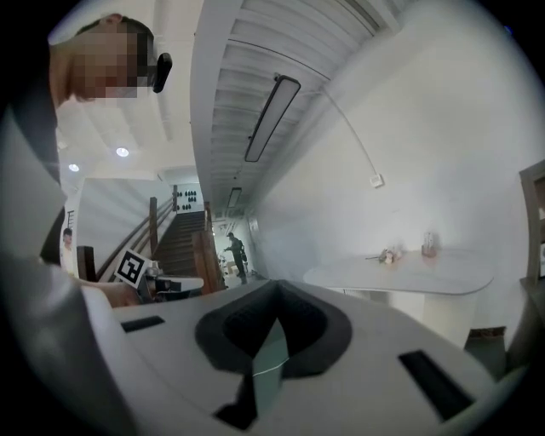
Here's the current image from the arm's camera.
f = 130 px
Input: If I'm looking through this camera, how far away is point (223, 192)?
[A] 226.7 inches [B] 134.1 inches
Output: B
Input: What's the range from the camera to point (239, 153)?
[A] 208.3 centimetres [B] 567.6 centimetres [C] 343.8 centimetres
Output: A
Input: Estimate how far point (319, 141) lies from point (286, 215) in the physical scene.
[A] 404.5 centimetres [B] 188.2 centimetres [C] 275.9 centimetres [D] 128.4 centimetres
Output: D
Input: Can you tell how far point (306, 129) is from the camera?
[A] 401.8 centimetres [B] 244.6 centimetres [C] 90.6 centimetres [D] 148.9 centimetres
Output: D
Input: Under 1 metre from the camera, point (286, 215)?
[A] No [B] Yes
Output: A
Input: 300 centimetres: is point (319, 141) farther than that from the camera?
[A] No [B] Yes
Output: A
